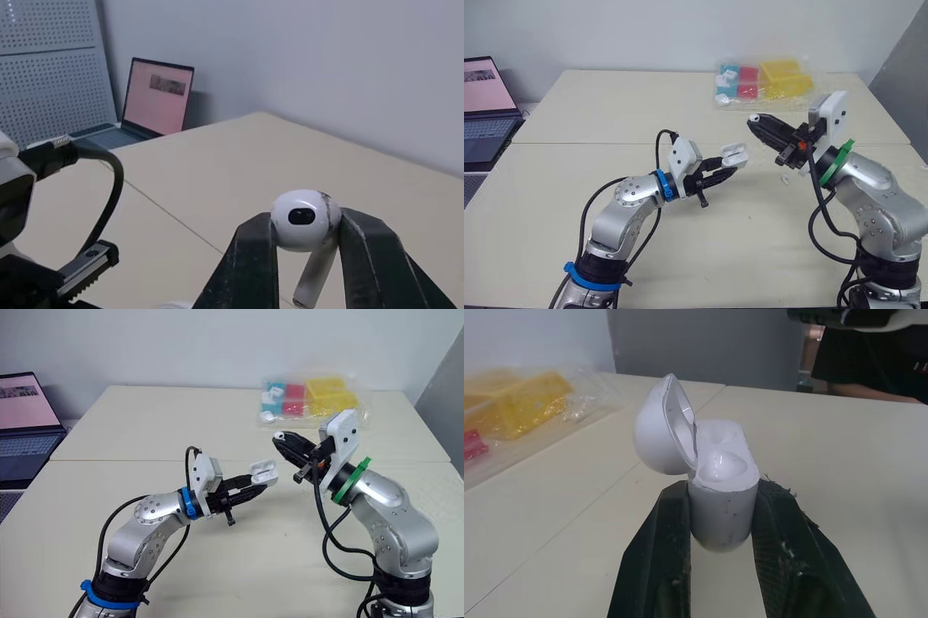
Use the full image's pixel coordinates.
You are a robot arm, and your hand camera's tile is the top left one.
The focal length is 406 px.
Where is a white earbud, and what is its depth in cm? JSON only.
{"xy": [301, 214], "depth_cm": 9.6}
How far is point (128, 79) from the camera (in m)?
1.317
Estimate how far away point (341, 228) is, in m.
0.096
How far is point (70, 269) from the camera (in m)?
0.176
